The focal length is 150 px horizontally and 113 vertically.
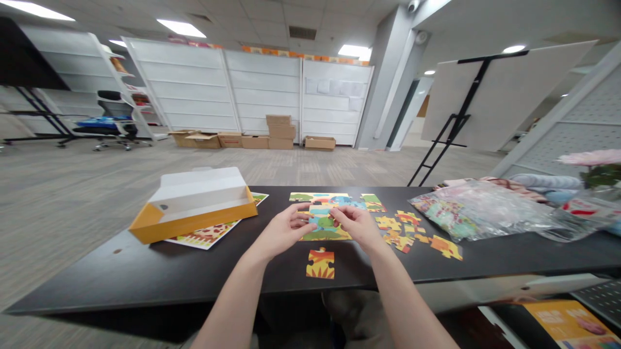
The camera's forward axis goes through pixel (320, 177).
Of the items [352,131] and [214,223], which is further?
[352,131]

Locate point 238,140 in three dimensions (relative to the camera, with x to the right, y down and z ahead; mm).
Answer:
(-1457, -866, 2673)

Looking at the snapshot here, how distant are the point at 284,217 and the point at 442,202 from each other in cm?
46.7

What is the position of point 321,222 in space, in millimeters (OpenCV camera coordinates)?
(3, 126, 317)

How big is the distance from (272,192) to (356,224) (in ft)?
4.720

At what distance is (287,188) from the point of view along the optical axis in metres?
1.638

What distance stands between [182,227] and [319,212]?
0.312 meters

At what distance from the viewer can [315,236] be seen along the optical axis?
35.8 centimetres

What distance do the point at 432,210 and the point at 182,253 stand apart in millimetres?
639

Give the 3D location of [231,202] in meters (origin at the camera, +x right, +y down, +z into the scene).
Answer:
(-0.262, 0.101, 0.444)

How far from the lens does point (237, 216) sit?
0.388 metres

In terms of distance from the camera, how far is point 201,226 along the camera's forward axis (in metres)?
0.355

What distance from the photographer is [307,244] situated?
0.335 m

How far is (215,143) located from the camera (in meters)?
2.596

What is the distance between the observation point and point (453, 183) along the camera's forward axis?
0.594 meters

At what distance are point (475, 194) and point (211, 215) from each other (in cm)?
76.8

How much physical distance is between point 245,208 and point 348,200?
12.52 inches

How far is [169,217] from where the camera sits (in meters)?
0.393

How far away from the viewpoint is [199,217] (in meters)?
0.348
